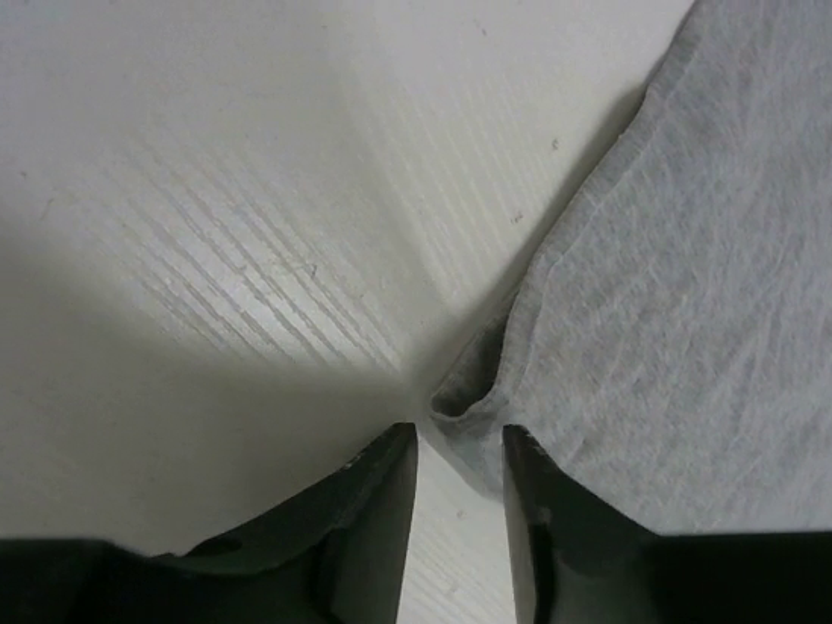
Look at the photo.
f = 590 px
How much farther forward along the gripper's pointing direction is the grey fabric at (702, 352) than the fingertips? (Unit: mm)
About 88 millimetres.
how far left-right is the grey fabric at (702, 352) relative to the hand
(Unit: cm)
Should be 10.5 centimetres to the right.
